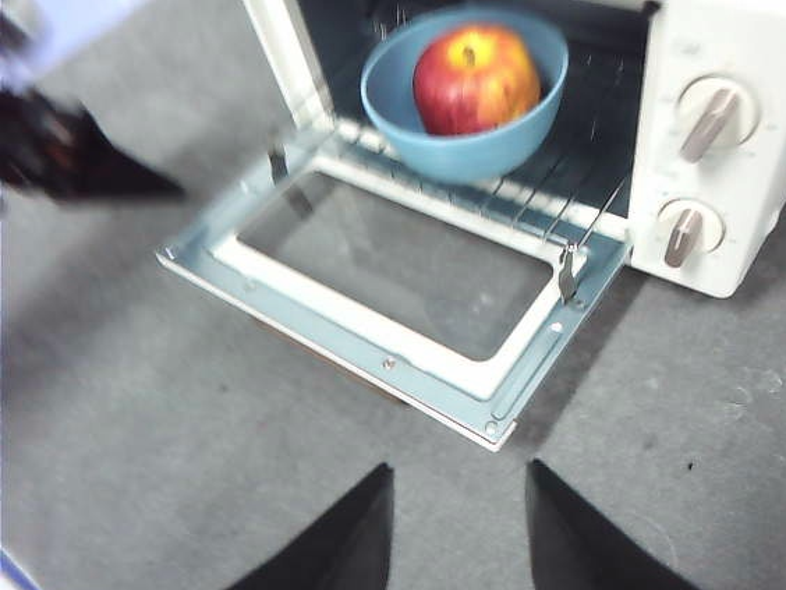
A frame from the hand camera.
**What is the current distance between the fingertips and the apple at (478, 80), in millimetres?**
I'd put it at 279mm.

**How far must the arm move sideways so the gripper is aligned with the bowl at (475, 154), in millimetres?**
From here, 10mm to the right.

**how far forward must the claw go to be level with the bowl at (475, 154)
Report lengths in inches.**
Estimated 10.1in.

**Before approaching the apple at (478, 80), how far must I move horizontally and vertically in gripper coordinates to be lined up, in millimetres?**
Move 12mm to the right and 76mm up.

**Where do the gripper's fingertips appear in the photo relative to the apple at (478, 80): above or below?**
In the photo, the gripper's fingertips are below the apple at (478, 80).

